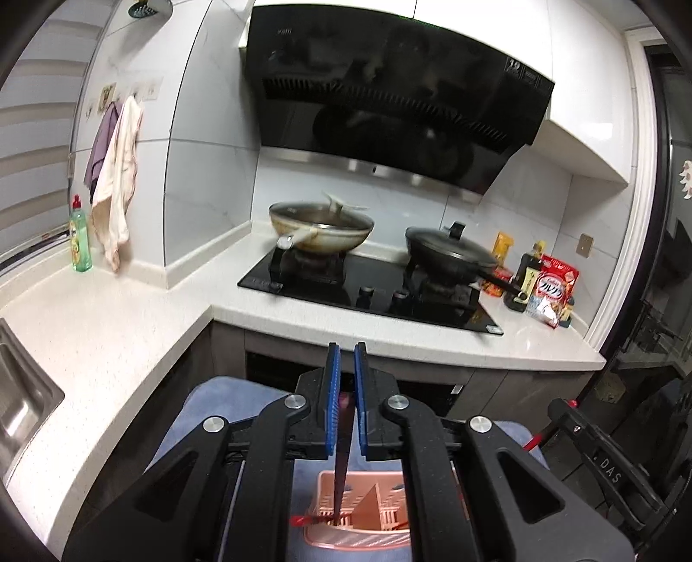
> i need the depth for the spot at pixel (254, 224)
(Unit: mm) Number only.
1079
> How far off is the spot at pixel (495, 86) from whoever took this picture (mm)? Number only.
502
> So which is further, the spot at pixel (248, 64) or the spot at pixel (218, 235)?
spot at pixel (218, 235)
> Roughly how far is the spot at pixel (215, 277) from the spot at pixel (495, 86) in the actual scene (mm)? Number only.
946
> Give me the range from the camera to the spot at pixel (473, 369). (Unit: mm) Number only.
616
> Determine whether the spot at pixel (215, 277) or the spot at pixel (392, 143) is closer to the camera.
spot at pixel (215, 277)
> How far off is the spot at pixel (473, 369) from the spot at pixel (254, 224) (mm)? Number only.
984
